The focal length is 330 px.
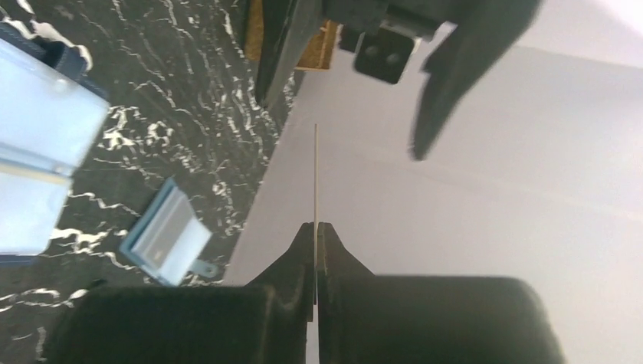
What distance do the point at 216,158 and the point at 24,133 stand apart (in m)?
0.298

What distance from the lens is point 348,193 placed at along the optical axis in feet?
2.449

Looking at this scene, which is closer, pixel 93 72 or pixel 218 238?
pixel 93 72

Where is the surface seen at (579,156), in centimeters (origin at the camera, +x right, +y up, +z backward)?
(57.6, 5.6, -73.3)

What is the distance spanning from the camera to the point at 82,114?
26.5 centimetres

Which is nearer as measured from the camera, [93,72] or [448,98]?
[448,98]

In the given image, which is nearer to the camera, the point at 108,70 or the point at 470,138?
the point at 108,70

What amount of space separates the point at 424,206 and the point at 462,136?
7.76 inches

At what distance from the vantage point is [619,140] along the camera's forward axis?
0.736 m

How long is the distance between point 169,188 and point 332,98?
52.3cm

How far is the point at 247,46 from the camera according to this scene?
507mm

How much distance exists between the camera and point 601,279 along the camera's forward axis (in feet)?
2.115

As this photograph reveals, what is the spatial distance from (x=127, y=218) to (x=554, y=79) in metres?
0.951

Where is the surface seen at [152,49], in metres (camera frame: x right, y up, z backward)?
(-0.172, 0.135, -0.337)

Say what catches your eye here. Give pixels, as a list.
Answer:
- card (315, 175)

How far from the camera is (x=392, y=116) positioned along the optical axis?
0.812 meters

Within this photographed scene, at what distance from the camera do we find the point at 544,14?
71.9 cm

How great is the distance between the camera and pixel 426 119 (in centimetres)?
13.6
